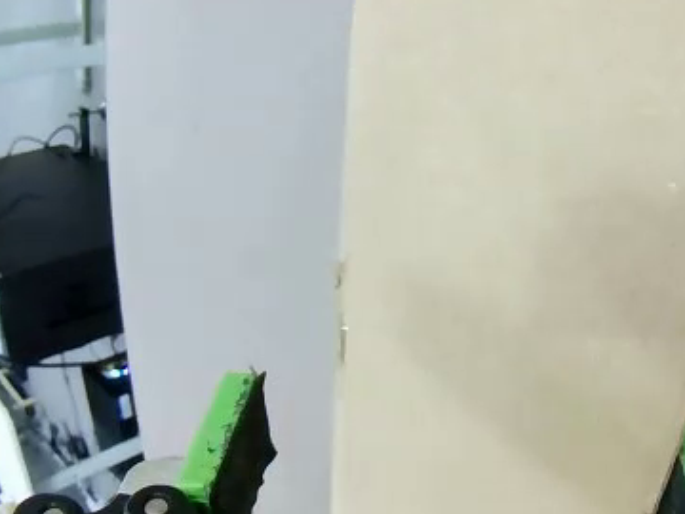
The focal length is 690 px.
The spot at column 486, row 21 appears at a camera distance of 13 cm.
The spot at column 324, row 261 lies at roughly 37 cm from the camera.
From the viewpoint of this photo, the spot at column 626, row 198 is 11 cm away.
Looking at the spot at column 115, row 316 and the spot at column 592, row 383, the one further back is the spot at column 115, row 316.
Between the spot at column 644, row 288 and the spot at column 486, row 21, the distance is 6 cm.
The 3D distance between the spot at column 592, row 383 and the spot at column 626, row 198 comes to 4 cm.
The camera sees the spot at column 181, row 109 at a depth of 44 cm.
